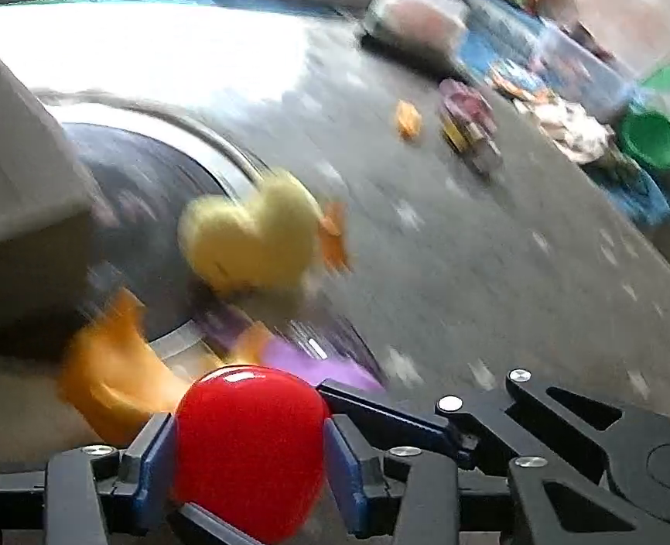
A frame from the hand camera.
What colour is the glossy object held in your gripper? Bright red.
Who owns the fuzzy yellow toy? I can't tell from the photo.
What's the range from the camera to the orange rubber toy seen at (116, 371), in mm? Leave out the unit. 206
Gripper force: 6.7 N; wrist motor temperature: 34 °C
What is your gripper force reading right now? My gripper force reading is 6.7 N.
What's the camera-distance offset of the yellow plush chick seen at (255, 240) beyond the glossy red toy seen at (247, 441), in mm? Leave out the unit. 169
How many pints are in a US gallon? Eight pints.
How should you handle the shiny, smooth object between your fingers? Keep a steady, gentle grip and move slowly so its smooth surface doesn't slip.
